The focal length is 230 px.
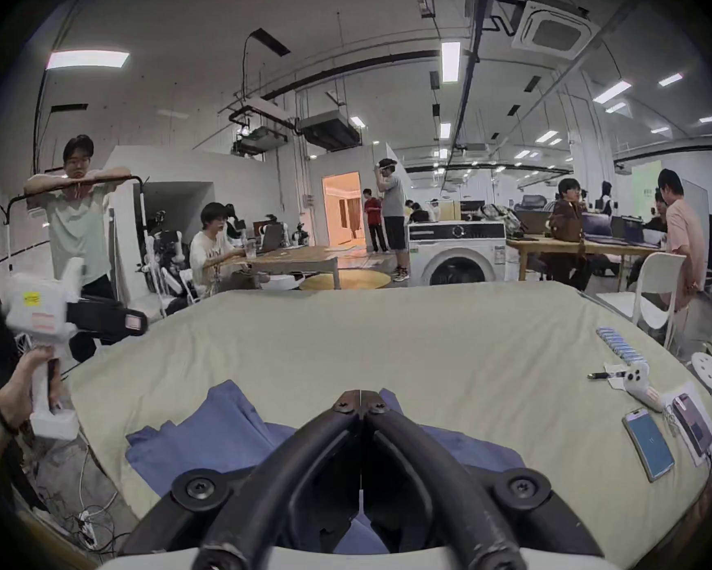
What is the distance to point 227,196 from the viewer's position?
4580 millimetres

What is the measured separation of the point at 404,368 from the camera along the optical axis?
1.533 ft

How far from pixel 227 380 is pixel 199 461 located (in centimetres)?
22.2

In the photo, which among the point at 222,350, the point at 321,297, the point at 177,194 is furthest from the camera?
the point at 177,194

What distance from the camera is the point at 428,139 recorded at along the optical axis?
22.686 feet

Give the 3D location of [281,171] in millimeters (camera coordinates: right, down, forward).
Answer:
(-2078, -3177, 5795)

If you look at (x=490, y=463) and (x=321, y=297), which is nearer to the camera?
(x=490, y=463)

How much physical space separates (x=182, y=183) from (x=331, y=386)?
524.9 centimetres

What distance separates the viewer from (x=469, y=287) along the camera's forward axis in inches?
38.43

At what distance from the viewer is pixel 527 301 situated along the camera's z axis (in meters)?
0.705

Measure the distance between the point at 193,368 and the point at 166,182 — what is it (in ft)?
15.554

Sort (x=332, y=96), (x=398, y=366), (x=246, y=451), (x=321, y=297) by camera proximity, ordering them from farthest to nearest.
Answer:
(x=332, y=96), (x=321, y=297), (x=398, y=366), (x=246, y=451)

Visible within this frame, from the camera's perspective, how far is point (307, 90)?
5005mm

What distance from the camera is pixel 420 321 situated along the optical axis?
695mm

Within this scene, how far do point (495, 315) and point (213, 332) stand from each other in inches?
38.26

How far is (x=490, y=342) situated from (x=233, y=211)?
4066 mm

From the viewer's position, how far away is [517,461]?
19.0cm

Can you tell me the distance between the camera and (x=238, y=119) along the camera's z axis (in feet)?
13.138

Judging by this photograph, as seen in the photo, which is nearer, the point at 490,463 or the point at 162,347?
the point at 490,463

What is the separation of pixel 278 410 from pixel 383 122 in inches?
352.69

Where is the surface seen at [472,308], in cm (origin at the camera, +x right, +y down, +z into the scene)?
(40.0, 7.7, 73.0)

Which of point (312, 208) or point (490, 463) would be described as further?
point (312, 208)

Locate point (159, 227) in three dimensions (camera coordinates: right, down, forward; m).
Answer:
(-2.720, -0.814, 2.404)
